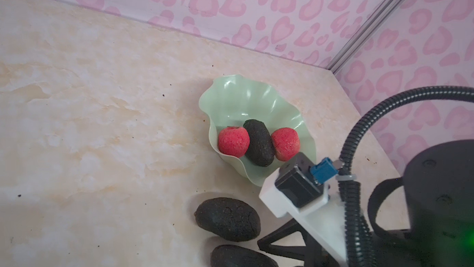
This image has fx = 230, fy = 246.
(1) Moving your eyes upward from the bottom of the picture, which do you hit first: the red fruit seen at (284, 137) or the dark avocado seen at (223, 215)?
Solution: the dark avocado
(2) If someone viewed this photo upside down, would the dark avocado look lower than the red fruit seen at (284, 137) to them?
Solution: no
